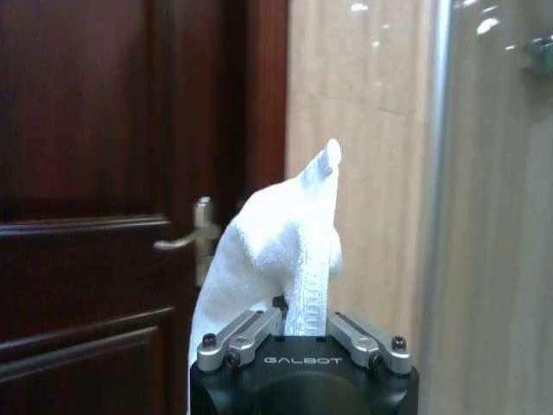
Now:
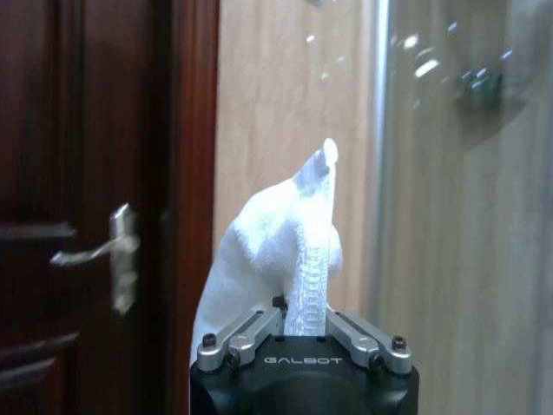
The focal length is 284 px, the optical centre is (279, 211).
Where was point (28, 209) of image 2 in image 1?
[134, 204]
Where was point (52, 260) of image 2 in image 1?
[153, 247]
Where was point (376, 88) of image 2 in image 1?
[435, 68]
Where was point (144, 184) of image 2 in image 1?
[221, 177]
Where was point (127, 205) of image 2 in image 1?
[208, 198]
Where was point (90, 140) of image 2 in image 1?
[178, 141]
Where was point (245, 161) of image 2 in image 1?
[311, 153]
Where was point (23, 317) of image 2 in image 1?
[133, 293]
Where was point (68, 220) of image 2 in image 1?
[164, 213]
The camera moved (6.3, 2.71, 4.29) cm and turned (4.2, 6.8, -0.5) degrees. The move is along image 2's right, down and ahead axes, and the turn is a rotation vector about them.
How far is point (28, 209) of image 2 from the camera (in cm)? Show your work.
Same point in image 1: (134, 204)
Lens distortion: small
With the camera's turn undone = (134, 204) rotated by (-4.2, -6.8, 0.5) degrees = (88, 224)
Shift in x = 88 − 28 = 60 px
Pixels from centre = 88 − 279 = -191 px
Depth = (focal length × move right − pixels from centre × move ahead) / shift = (284 × 6.3 − (-191) × 4.29) / 60 = (1789.2 − (-819.39)) / 60 = 2608.59 / 60 = 43.5 cm
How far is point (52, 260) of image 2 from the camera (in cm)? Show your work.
Same point in image 1: (153, 247)
Lens distortion: small, but non-square pixels can throw off triangulation
Estimated depth ≈ 45.2 cm
